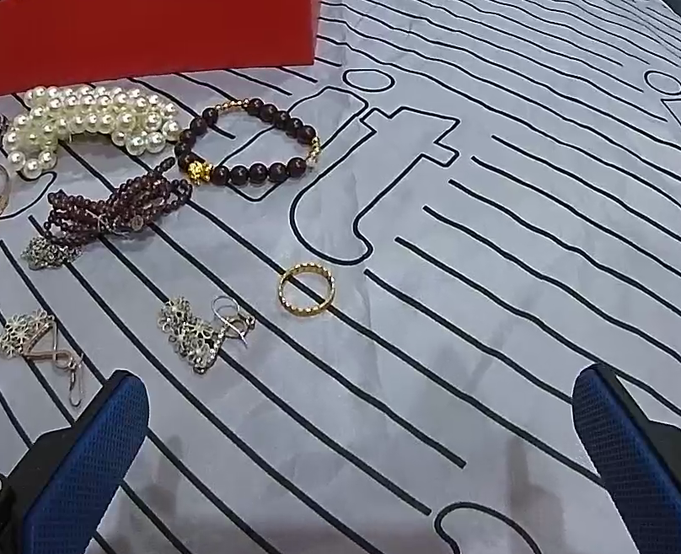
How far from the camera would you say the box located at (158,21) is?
Depth: 0.235 m.
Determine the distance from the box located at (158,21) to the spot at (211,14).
It's about 0.030 m.
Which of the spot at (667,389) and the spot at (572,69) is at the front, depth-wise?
The spot at (667,389) is closest.
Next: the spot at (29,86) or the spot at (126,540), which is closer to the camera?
The spot at (126,540) sits closer.
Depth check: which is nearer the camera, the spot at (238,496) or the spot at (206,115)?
The spot at (238,496) is nearer the lens.
